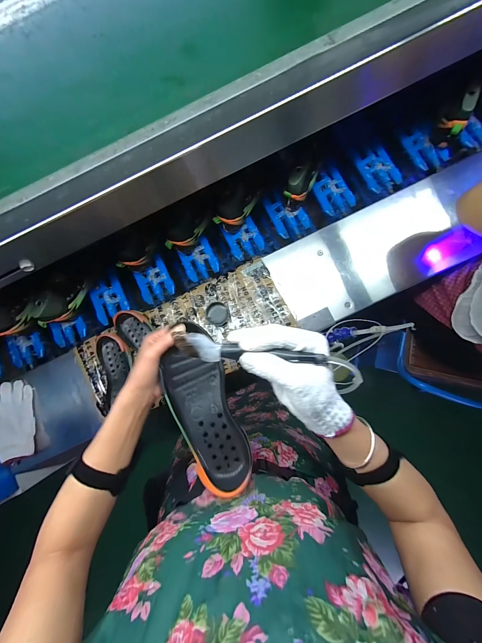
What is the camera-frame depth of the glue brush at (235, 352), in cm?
27.7
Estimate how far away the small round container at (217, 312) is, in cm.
66.4
